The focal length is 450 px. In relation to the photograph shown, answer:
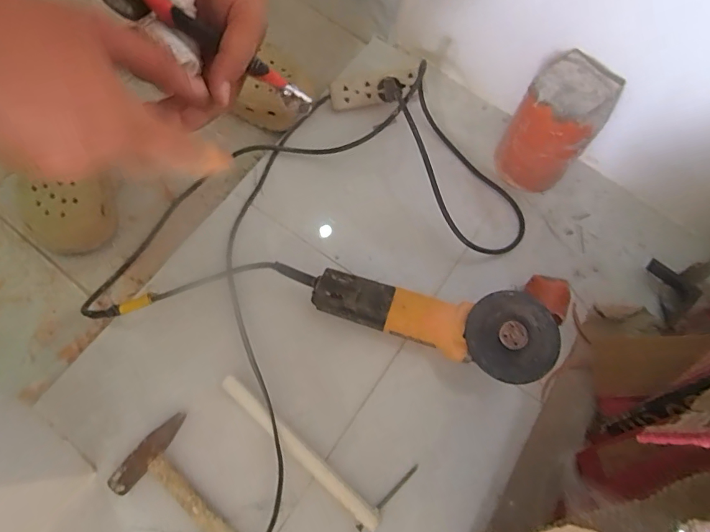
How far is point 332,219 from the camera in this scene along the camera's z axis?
2.119 feet

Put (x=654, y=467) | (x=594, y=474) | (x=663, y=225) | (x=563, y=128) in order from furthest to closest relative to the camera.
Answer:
(x=663, y=225) > (x=563, y=128) > (x=594, y=474) > (x=654, y=467)

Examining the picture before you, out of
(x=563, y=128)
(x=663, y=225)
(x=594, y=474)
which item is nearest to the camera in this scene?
(x=594, y=474)

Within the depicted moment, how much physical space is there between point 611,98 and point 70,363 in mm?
762

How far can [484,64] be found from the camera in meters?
0.69

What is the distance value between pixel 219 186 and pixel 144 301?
0.23 metres

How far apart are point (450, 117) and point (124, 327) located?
57.0 cm

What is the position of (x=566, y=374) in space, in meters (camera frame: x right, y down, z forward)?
(0.269, 0.138, 0.571)

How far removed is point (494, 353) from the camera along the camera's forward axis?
0.49 m

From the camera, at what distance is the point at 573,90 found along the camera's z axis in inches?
21.21

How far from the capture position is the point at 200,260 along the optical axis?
0.62m

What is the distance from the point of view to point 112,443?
20.46 inches

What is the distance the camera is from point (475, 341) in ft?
1.62

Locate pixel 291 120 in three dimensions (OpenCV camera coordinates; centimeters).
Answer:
(-9.3, -21.5, 66.3)

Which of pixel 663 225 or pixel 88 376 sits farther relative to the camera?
pixel 663 225

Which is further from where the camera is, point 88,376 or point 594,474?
point 88,376

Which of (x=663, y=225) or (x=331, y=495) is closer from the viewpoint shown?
(x=331, y=495)

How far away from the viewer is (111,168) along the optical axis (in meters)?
0.66

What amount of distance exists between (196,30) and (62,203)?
404 mm

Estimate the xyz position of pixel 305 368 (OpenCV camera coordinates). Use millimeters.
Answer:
(-62, 127, 558)

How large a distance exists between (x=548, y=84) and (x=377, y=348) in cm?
38.4

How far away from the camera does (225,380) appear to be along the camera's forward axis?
0.55m

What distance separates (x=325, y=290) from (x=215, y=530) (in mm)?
288
